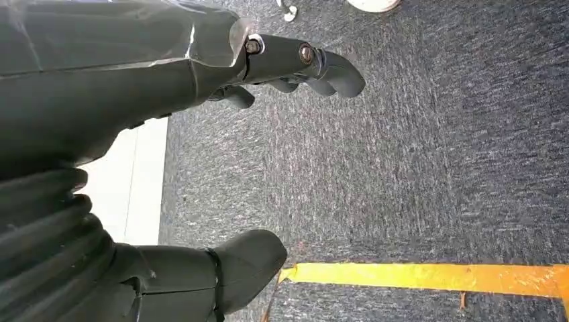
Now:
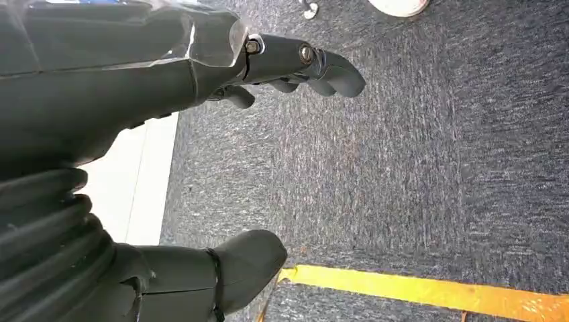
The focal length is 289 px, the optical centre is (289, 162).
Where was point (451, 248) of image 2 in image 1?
[445, 231]
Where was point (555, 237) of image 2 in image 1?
[542, 210]
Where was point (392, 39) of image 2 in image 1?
[371, 34]
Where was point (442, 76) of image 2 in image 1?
[422, 66]
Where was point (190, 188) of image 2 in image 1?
[185, 198]
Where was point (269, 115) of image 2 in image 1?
[257, 118]
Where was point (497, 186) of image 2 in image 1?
[483, 166]
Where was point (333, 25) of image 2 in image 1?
[314, 26]
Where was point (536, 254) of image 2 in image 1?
[526, 228]
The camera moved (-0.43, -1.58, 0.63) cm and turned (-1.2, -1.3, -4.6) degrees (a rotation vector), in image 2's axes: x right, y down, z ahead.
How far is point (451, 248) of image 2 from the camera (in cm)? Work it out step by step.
Match in image 1: (445, 231)
Lens distortion: small
Corrected for the turn = (445, 231) rotated by (1.2, 1.3, 4.6) degrees = (447, 238)
Shift in y = 238 - 248 = -10 px
Pixels from centre = 238 - 162 = 76 px
Depth = (focal length * move down - pixels from centre * move ahead) / shift = (289 * (-1.58) - 76 * 0.63) / (-10) = (-456.62 - 47.88) / (-10) = -504.5 / (-10) = 50.5 cm
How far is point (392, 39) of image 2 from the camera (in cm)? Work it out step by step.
Match in image 1: (371, 34)
Lens distortion: small
Corrected for the turn = (371, 34) rotated by (1.2, 1.3, 4.6) degrees = (389, 33)
Shift in y = 33 - 39 = -6 px, too small to triangulate
Depth ≈ 66.6 cm
